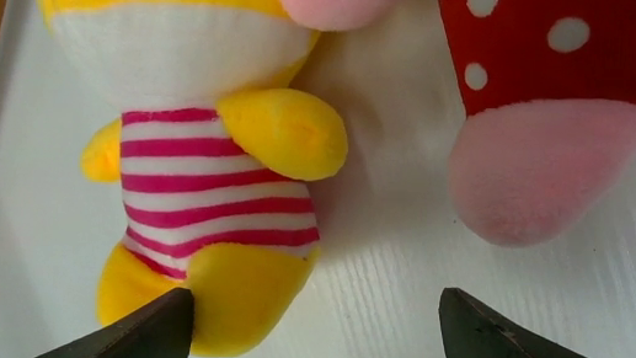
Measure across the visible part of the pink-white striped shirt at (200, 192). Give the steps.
Physical size ≈ 6.6 cm
Endpoints: (123, 198), (306, 186)
Size in pixels = √((306 − 123)² + (198 − 186)²) = 183 px
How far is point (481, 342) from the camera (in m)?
0.11
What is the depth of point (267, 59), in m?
0.14
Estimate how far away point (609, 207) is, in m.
0.15
